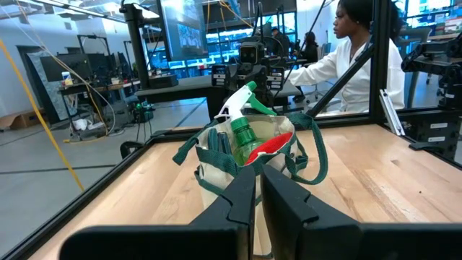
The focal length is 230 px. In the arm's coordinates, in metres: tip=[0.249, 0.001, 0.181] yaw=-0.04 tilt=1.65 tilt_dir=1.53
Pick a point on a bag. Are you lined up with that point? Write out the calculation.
Bag: pixel (219, 169)
Going straight down, the gripper lands: below the picture
Gap right in the picture ≈ -0.035 m
Gap up in the picture ≈ 0.149 m
Picture right, in the arm's axes = (cos(yaw), sin(yaw)) = (cos(-0.04), sin(-0.04)) = (0.999, -0.040)
Picture up, in the arm's axes = (-sin(yaw), cos(yaw)) = (0.040, 0.999)
Move = gap right × picture right + gap up × picture up = -0.035 × (0.999, -0.040) + 0.149 × (0.040, 0.999) = (-0.029, 0.150) m
Target = tip + move = (0.249, 0.001) + (-0.029, 0.150) = (0.220, 0.151) m
Distance to move = √((-0.029)² + 0.150²) = 0.153 m
Lined up (within 0.02 m)? 0.153 ≥ 0.02, so no
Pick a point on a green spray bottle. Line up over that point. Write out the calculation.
Green spray bottle: pixel (247, 141)
Going straight down, the gripper lands: below the picture
Gap right in the picture ≈ 0.004 m
Gap up in the picture ≈ 0.266 m
Picture right, in the arm's axes = (cos(yaw), sin(yaw)) = (cos(-0.04), sin(-0.04)) = (0.999, -0.040)
Picture up, in the arm's axes = (-sin(yaw), cos(yaw)) = (0.040, 0.999)
Move = gap right × picture right + gap up × picture up = 0.004 × (0.999, -0.040) + 0.266 × (0.040, 0.999) = (0.015, 0.266) m
Target = tip + move = (0.249, 0.001) + (0.015, 0.266) = (0.264, 0.267) m
Distance to move = √(0.015² + 0.266²) = 0.266 m
Lined up to begin with (within 0.02 m)? 0.266 ≥ 0.02, so no
